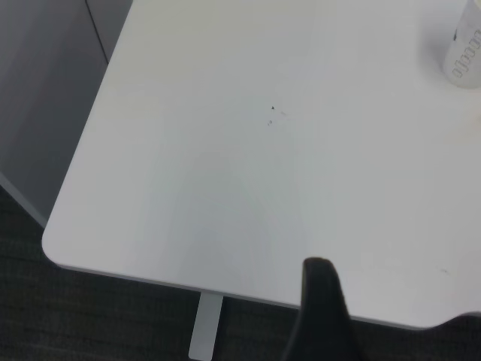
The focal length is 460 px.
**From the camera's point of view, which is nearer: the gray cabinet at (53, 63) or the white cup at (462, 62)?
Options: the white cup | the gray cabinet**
the white cup

